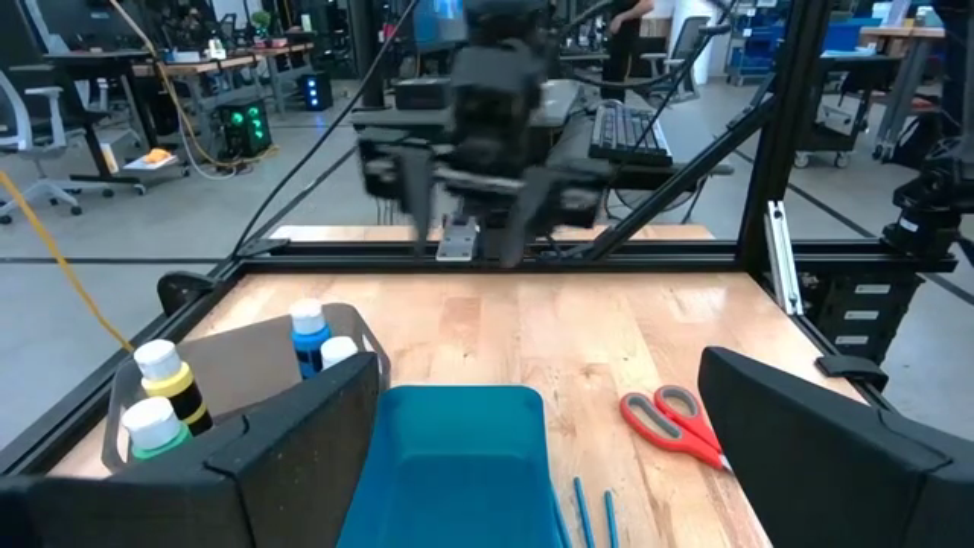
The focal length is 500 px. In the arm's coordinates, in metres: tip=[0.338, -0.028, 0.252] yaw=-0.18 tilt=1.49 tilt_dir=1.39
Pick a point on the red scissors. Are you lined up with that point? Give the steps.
Red scissors: at (677, 433)
Going straight down, the gripper lands: below the picture
Gap right in the picture ~ 0.148 m
Gap up in the picture ~ 0.238 m
Picture right, in the arm's axes = (cos(yaw), sin(yaw)) = (cos(-0.18), sin(-0.18)) = (0.984, -0.179)
Picture up, in the arm's axes = (-sin(yaw), cos(yaw)) = (0.179, 0.984)
Move = gap right * picture right + gap up * picture up = 0.148 * (0.984, -0.179) + 0.238 * (0.179, 0.984) = (0.188, 0.208) m
Goal = tip + move = (0.338, -0.028) + (0.188, 0.208) = (0.526, 0.180) m
Distance to move = sqrt(0.188**2 + 0.208**2) = 0.280 m
Lined up (within 0.02 m)? 0.280 >= 0.02, so no
